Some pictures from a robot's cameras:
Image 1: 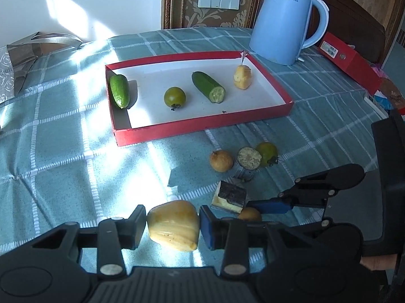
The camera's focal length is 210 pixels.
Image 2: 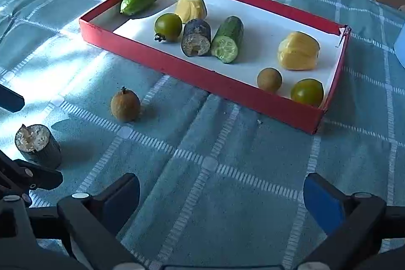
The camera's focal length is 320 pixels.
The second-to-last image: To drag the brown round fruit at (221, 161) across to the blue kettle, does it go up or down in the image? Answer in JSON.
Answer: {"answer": "up"}
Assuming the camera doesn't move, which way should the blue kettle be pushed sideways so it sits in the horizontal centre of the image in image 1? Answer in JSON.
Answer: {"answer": "left"}
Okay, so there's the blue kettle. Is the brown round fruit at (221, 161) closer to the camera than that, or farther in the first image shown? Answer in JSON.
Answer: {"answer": "closer"}
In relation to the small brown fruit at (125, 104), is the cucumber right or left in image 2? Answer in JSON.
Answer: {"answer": "right"}
